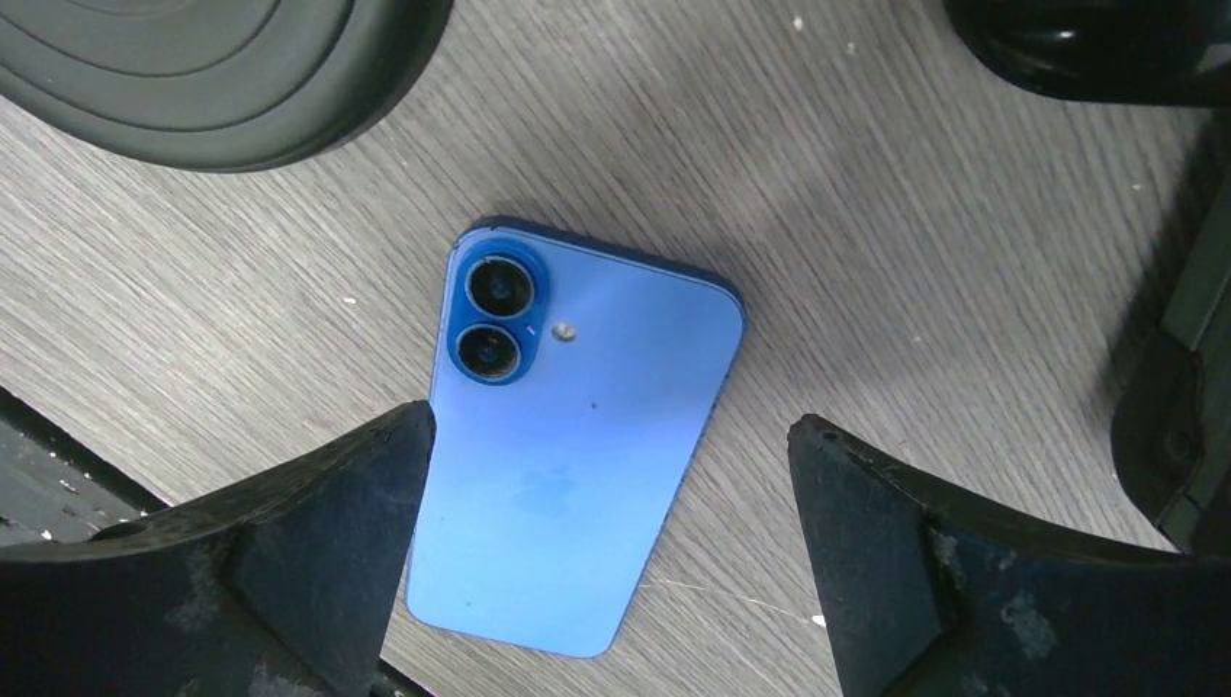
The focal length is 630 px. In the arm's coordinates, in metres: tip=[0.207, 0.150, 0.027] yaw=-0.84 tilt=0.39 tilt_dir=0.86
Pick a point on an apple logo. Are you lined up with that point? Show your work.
Apple logo: pixel (549, 485)
Going straight down, the gripper lands at: (609, 394)
Error right in the image ≈ -0.017 m
Error up in the image ≈ -0.032 m
Image right, in the arm's axes = (cos(yaw), sin(yaw)) = (cos(-0.84), sin(-0.84)) = (0.667, -0.745)
Image up, in the arm's axes = (-sin(yaw), cos(yaw)) = (0.745, 0.667)
Move = error right × image right + error up × image up = -0.017 × (0.667, -0.745) + (-0.032) × (0.745, 0.667) = (-0.035, -0.009) m
Target = tip + move = (0.207, 0.150) + (-0.035, -0.009) = (0.172, 0.141) m
Distance to move = √((-0.035)² + (-0.009)²) = 0.036 m
Lined up (within 0.02 m)? 0.036 ≥ 0.02, so no
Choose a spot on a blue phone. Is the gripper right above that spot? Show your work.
Blue phone: pixel (591, 330)
Going straight down, the gripper lands at: (609, 394)
Error right in the image ≈ -0.005 m
Error up in the image ≈ 0.019 m
Image right, in the arm's axes = (cos(yaw), sin(yaw)) = (cos(-0.84), sin(-0.84)) = (0.667, -0.745)
Image up, in the arm's axes = (-sin(yaw), cos(yaw)) = (0.745, 0.667)
Move = error right × image right + error up × image up = -0.005 × (0.667, -0.745) + 0.019 × (0.745, 0.667) = (0.011, 0.016) m
Target = tip + move = (0.207, 0.150) + (0.011, 0.016) = (0.218, 0.166) m
Distance to move = √(0.011² + 0.016²) = 0.019 m
Lined up (within 0.02 m)? 0.019 < 0.02, so yes
